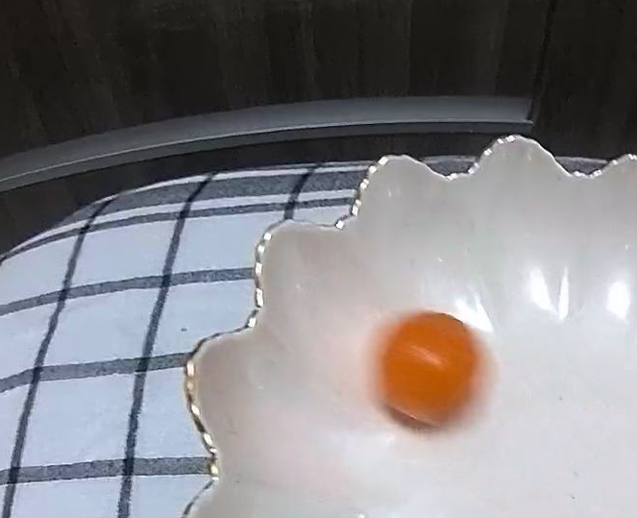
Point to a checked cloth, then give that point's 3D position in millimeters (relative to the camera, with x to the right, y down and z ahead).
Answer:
(46, 367), at (-140, 48, 276)

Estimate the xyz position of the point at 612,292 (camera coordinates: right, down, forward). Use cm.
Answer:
(14.0, 1.1, 25.9)

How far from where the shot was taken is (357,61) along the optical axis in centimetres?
49.6

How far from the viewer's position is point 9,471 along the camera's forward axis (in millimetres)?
236

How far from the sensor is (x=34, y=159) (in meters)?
0.534

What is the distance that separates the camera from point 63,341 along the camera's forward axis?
11.30 inches

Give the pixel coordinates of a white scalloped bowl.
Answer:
(594,290)

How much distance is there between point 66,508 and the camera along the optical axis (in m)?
0.222

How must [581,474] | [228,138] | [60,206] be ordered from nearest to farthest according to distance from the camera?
[581,474]
[228,138]
[60,206]

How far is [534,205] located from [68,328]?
24.1 centimetres

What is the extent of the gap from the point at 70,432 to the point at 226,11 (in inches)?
13.81

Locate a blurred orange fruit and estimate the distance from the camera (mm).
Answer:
(428,367), 217 mm

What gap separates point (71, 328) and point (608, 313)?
27.1 cm

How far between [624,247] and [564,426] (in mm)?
94

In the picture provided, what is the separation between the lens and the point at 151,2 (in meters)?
0.443

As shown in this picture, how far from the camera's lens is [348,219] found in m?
0.249

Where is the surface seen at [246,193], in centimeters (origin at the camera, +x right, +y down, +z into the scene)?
(-4.4, -4.0, 35.6)

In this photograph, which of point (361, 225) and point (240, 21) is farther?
point (240, 21)

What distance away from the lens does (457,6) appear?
17.94 inches

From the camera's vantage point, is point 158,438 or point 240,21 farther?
point 240,21
